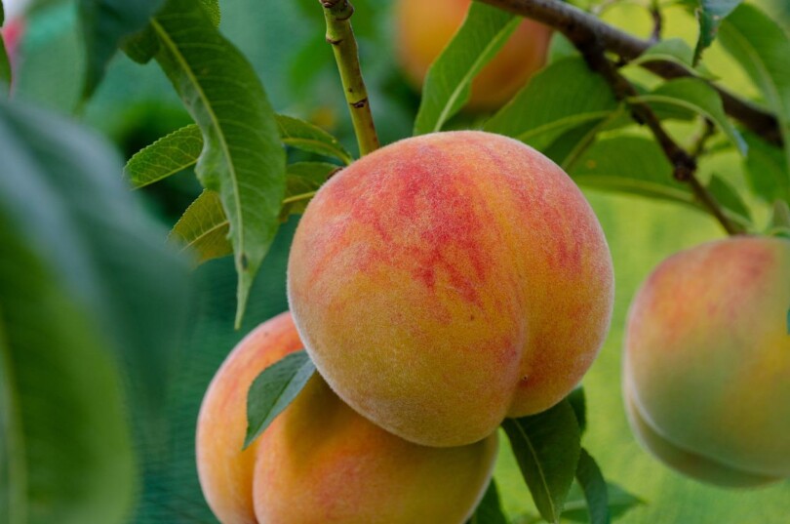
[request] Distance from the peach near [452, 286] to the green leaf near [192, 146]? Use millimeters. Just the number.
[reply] 88
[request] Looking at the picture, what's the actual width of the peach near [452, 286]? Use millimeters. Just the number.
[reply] 74
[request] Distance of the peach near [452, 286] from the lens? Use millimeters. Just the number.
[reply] 342
